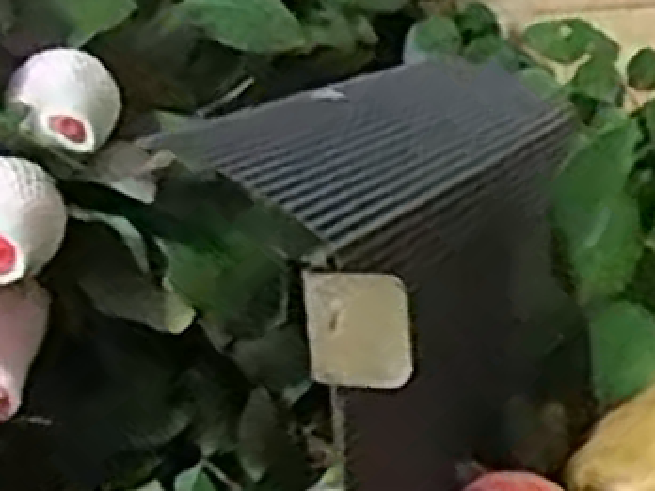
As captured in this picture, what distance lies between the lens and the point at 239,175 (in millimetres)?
449

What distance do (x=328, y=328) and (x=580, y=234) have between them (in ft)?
0.56

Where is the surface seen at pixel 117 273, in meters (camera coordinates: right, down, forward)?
(-0.067, 0.009, 0.427)

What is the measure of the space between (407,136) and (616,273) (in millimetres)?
86

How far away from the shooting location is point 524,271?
0.44 metres

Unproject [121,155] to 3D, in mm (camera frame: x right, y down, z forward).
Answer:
(-67, -29, 429)

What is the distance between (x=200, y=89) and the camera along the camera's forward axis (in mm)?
506

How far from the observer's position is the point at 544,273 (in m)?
0.44

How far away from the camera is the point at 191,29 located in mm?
521

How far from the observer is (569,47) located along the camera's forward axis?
2.674 feet

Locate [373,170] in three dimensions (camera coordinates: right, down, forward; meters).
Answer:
(0.016, -0.027, 0.468)

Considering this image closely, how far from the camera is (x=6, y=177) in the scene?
1.268 ft

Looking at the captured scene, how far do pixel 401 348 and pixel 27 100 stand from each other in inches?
6.75

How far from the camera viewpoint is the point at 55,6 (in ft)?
1.45

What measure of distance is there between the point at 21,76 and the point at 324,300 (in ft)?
0.56

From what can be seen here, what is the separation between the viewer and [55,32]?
0.43 m
